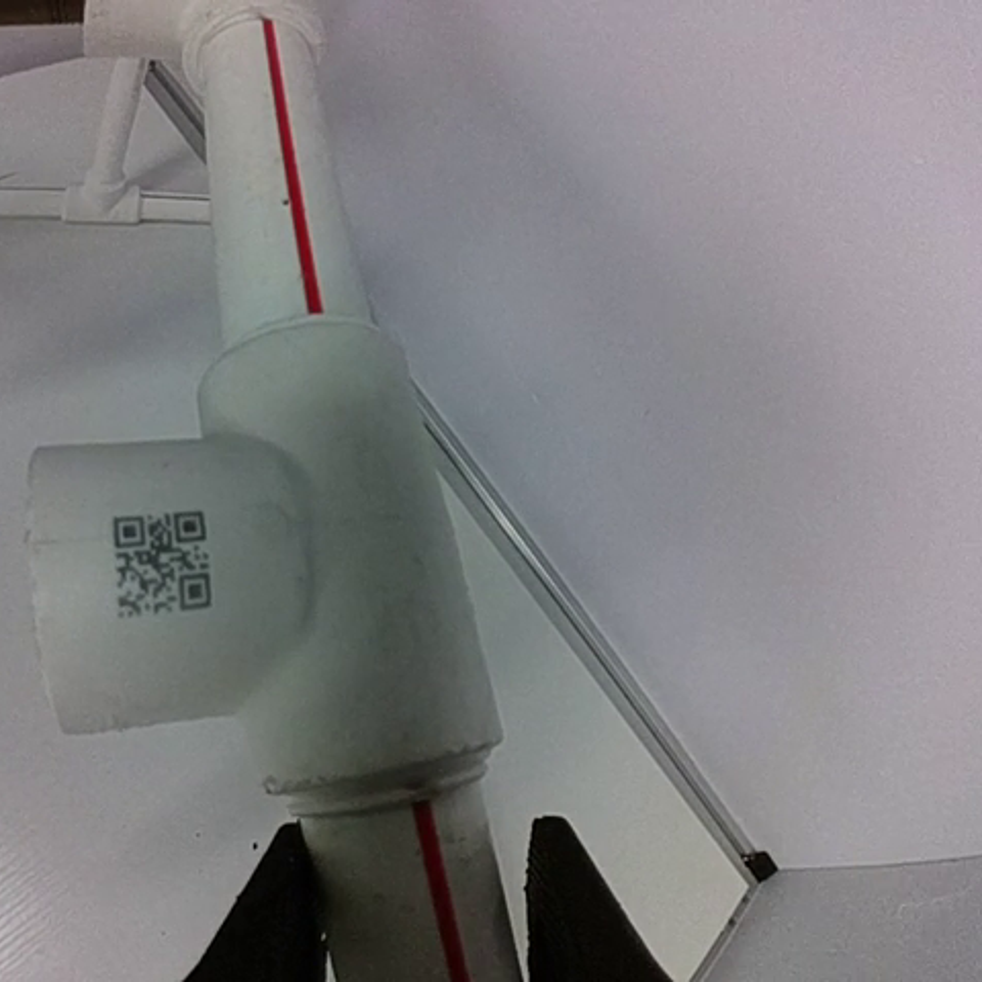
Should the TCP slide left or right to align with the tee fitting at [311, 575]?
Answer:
My answer: left.
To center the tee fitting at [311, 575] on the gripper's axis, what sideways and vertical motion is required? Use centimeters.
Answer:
Go 1.6 cm left and 4.2 cm up.
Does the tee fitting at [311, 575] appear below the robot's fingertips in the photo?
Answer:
No.
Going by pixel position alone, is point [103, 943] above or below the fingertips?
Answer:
Point [103, 943] appears below the fingertips in the picture.
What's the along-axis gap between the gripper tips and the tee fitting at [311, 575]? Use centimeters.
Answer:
Approx. 0.9 cm.
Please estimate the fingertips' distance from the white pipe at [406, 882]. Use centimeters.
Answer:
About 2.0 cm from the white pipe at [406, 882].
